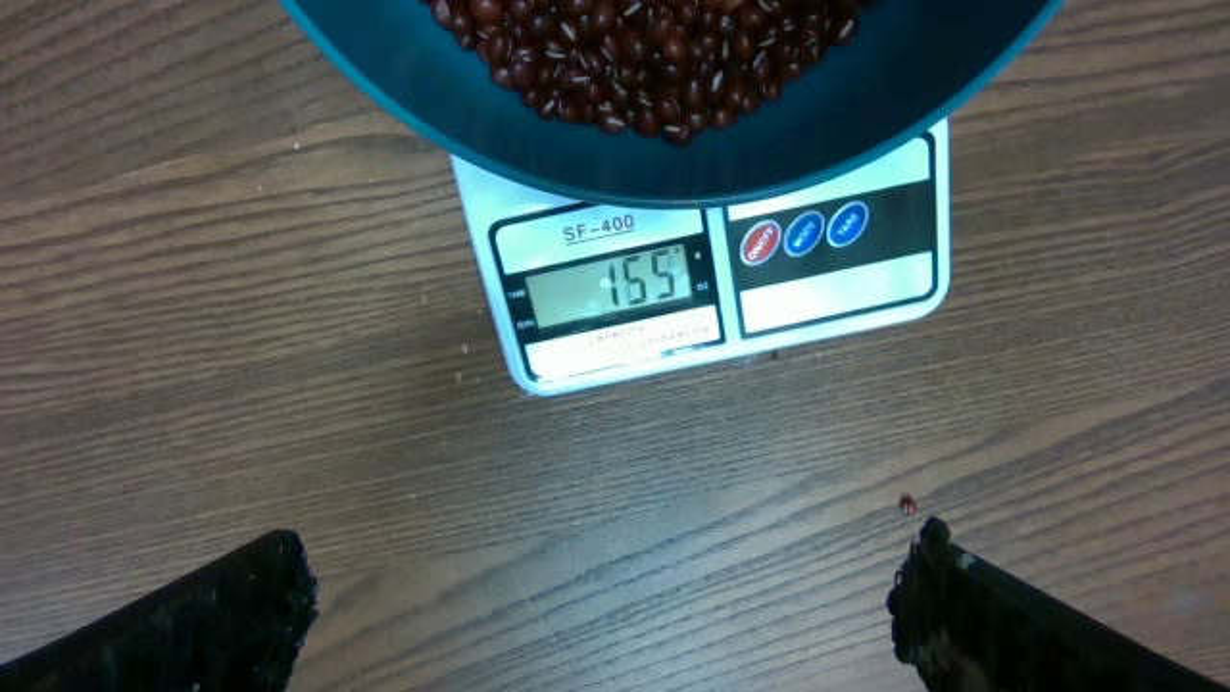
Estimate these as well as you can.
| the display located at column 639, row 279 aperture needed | 2 centimeters |
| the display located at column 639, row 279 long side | 5 centimeters |
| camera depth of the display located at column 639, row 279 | 20 centimeters |
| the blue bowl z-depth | 13 centimeters |
